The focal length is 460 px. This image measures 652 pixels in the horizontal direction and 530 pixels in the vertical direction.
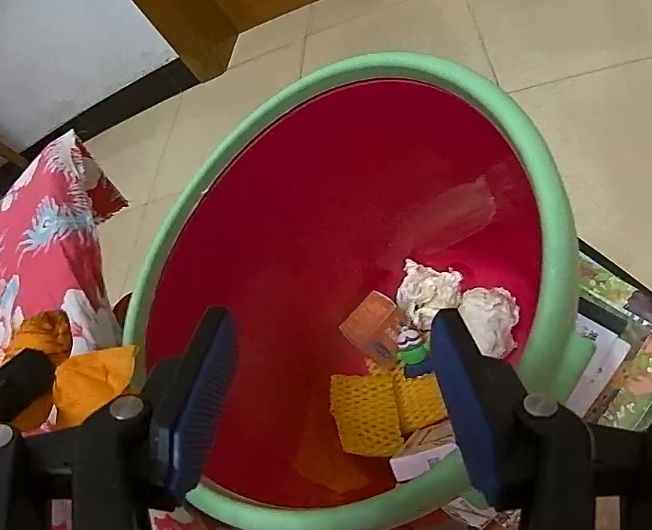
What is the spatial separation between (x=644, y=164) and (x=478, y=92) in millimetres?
681

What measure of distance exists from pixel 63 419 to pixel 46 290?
0.520ft

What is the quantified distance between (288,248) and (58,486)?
0.29 m

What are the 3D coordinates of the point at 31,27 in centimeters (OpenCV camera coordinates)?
(-103.5, -77.4, 119.7)

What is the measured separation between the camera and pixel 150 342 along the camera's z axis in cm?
26.0

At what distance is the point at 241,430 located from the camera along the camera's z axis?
293 mm

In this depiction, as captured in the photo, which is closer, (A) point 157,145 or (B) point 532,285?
(B) point 532,285

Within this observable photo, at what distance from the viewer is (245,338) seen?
33.8 cm

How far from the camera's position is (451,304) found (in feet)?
1.27

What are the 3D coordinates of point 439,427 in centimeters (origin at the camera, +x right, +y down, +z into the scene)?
(9.2, 13.6, 35.9)

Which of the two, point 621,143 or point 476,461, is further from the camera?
point 621,143

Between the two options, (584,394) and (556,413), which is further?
(584,394)

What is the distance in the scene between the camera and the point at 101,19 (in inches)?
47.47

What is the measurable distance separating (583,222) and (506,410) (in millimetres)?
719

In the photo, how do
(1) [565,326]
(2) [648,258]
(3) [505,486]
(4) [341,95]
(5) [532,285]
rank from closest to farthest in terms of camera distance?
(3) [505,486] < (1) [565,326] < (4) [341,95] < (5) [532,285] < (2) [648,258]

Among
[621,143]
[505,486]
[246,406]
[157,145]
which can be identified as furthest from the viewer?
[157,145]

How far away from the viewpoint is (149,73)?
141.8 cm

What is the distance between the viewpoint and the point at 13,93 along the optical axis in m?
1.45

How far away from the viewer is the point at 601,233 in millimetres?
652

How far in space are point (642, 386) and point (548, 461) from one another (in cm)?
35.5

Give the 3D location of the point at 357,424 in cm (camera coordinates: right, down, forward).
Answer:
(2.6, 13.4, 37.2)

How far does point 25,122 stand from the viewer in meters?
1.59

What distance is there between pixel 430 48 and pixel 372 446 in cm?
97.4
